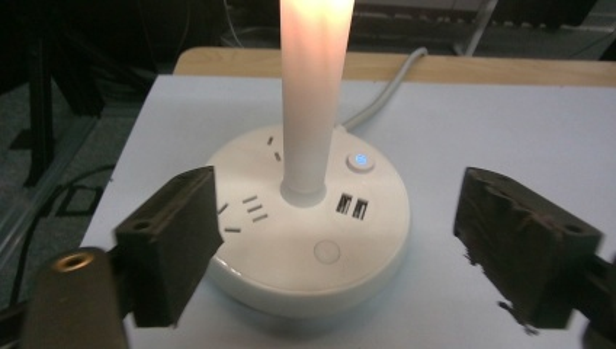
Depth-wise, of the spot at x=329, y=236 and the spot at x=291, y=70, the nearer is the spot at x=291, y=70.
In this image, the depth of the spot at x=583, y=89 is roughly 0.32 meters.
The actual distance between the spot at x=291, y=70 and the spot at x=90, y=71 is close to 1.46 meters.
